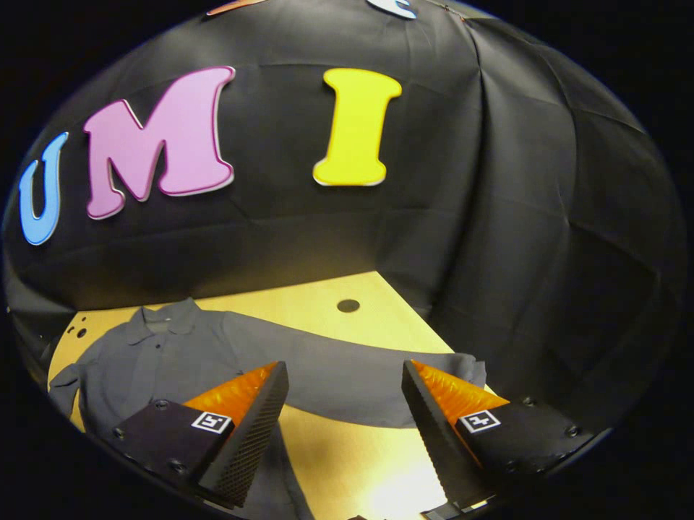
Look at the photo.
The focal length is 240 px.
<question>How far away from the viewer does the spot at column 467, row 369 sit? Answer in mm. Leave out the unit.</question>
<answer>315</answer>
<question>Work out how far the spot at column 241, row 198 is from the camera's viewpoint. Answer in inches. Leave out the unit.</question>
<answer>16.9</answer>
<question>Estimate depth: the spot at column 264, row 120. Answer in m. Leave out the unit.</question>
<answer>0.354</answer>
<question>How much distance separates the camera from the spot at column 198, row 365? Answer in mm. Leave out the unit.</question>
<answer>334</answer>
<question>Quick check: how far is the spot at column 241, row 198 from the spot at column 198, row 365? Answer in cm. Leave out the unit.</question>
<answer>39.2</answer>
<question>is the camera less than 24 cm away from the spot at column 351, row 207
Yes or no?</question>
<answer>No</answer>
